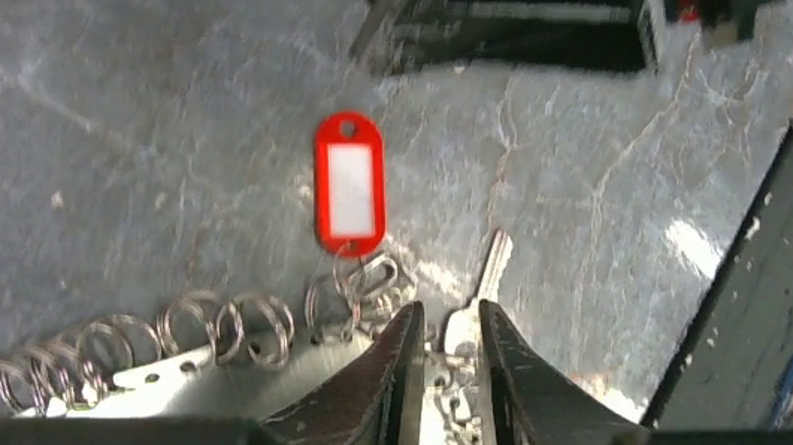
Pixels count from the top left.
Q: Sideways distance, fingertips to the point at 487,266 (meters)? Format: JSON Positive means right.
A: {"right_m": 0.013}
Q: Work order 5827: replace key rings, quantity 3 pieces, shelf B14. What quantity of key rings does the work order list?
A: 3 pieces
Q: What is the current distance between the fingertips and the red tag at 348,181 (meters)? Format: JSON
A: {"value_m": 0.069}
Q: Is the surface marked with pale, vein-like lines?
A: Yes, it is.
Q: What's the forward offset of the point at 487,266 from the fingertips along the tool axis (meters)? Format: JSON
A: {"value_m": 0.051}
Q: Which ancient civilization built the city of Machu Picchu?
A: The Inca.
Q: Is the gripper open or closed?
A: Slightly open.
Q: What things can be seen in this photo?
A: A tag with a blank label, metal rings, a key, a black object at the top and dark gripper fingers on a grey marbled surface.
